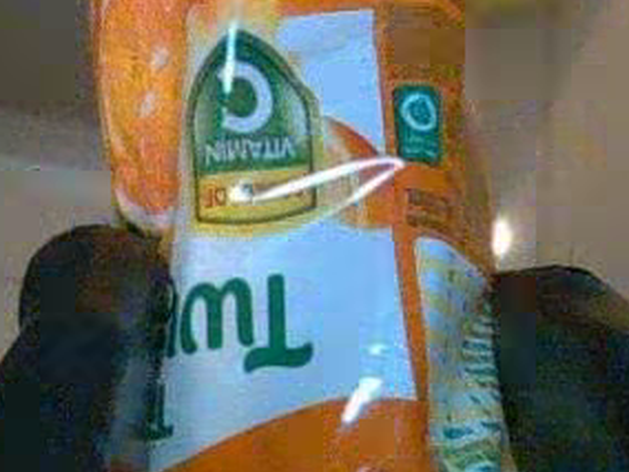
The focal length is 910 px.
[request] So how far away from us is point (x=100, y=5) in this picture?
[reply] 110 mm
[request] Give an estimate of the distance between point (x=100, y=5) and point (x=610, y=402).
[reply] 75 mm
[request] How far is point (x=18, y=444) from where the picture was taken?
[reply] 64 mm
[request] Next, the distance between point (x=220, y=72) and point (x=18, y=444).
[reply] 46 mm
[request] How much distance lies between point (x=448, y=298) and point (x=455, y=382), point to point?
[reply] 8 mm
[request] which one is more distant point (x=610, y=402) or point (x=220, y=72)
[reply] Point (x=220, y=72)
